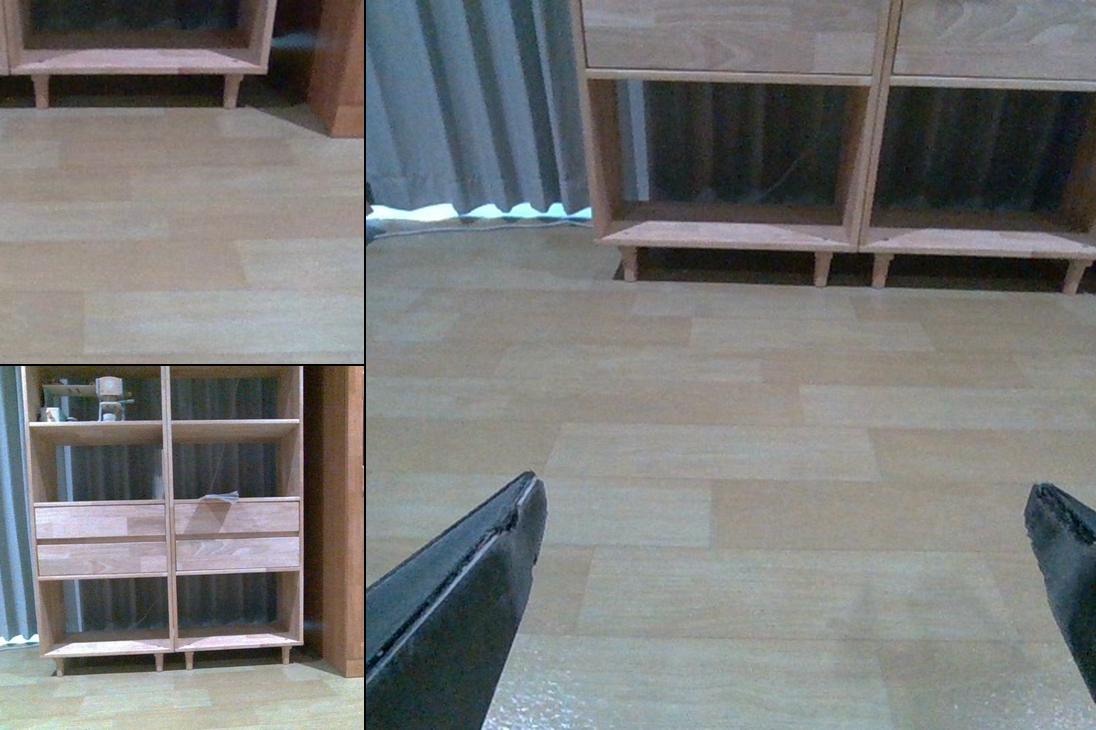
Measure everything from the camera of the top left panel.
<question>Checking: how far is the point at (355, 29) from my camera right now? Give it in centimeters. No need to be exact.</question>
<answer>125 centimeters</answer>
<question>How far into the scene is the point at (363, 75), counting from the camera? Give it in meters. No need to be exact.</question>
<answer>1.31 meters</answer>
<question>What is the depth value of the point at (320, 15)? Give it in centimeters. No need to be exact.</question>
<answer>138 centimeters</answer>
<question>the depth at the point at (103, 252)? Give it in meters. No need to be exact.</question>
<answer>0.94 meters</answer>
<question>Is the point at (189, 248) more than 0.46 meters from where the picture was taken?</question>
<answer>Yes</answer>
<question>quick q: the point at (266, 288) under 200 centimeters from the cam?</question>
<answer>Yes</answer>
